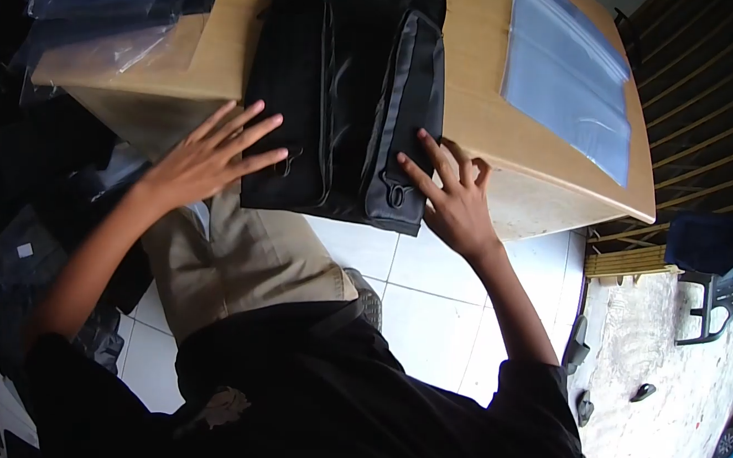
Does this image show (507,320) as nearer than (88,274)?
No

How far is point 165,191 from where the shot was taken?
0.337m

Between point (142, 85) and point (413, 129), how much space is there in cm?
37.2

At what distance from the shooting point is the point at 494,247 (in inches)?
17.09

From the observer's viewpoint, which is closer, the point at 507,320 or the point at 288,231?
the point at 507,320

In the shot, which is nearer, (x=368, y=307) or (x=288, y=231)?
(x=288, y=231)

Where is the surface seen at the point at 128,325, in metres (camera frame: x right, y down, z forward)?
(-0.850, 0.381, 0.995)

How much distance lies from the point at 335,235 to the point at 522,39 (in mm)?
893

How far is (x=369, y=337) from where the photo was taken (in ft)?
1.558

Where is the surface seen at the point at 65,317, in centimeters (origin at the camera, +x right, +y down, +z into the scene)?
(-33.2, 11.2, 26.5)

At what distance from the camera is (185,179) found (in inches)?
13.64

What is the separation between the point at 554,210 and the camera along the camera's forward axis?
682 millimetres

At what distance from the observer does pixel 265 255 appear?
505 millimetres

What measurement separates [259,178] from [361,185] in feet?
0.396

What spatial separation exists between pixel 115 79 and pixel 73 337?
0.357 m

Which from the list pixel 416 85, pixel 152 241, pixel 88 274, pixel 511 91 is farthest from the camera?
pixel 152 241

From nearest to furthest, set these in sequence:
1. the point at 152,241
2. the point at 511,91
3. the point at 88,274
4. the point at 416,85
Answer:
the point at 88,274
the point at 416,85
the point at 511,91
the point at 152,241

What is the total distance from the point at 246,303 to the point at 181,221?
263 mm

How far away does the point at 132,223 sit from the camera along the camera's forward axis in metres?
0.326

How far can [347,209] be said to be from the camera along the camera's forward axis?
17.23 inches

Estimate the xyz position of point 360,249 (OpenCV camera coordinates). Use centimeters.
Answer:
(-2.1, 7.0, 119.7)

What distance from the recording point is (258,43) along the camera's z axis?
384 mm

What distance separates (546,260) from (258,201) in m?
1.327
